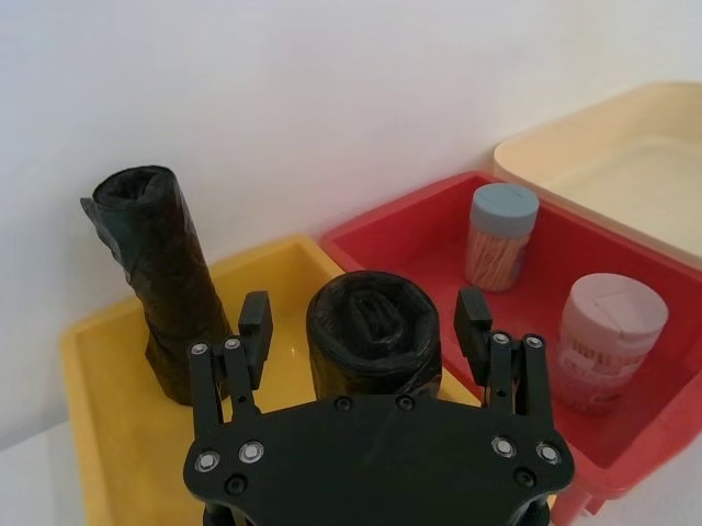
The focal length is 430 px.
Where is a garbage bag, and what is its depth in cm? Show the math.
Location: (374, 330)
Edges: (307, 335), (439, 333)
Size in the image = √((439 − 307)² + (335 − 333)²) = 132 px
True size ≈ 4.2 cm
Depth = focal length × true size / size in the image = 430 × 4.2 / 132 = 13.7 cm
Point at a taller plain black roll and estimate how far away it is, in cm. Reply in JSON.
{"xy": [154, 278], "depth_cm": 24.3}
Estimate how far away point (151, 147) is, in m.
0.254
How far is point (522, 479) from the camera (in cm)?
10.8
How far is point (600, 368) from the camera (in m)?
0.251
